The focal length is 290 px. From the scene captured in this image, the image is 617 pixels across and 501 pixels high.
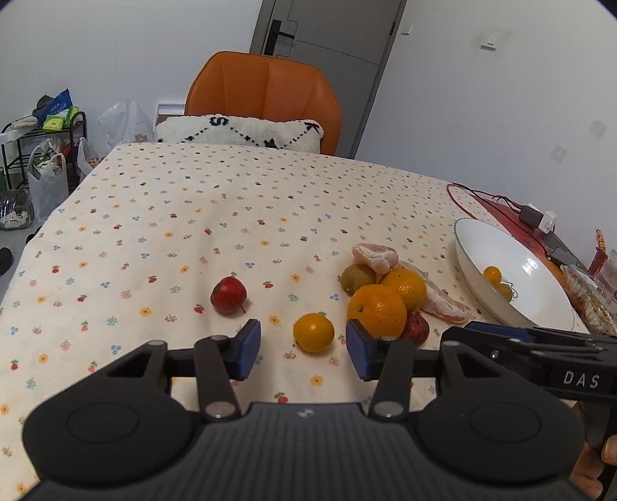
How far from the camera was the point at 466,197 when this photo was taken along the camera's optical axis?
0.559 metres

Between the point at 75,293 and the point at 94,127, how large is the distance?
1.835 m

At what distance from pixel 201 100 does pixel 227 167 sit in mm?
449

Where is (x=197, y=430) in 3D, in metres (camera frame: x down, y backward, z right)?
(0.039, -0.052, -0.024)

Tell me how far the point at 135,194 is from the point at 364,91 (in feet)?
6.127

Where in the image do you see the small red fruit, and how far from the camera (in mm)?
[417,328], 192 mm

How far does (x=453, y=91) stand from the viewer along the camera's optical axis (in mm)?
1093

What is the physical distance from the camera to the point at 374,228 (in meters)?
0.327

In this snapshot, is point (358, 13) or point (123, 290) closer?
point (123, 290)

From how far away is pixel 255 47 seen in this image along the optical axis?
1328 mm

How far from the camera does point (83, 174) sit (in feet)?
4.095

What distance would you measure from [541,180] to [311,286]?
1046mm

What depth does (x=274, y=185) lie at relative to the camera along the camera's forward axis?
34.8 centimetres

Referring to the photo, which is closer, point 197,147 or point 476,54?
point 197,147

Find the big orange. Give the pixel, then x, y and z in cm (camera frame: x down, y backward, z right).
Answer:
(377, 310), at (3.4, -17.7, 4.6)

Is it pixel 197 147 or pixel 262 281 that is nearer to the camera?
pixel 262 281

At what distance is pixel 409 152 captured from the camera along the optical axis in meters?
1.450

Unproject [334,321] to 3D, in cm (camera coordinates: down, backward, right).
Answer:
(4.6, -20.3, 2.1)

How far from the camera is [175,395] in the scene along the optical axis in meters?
0.131
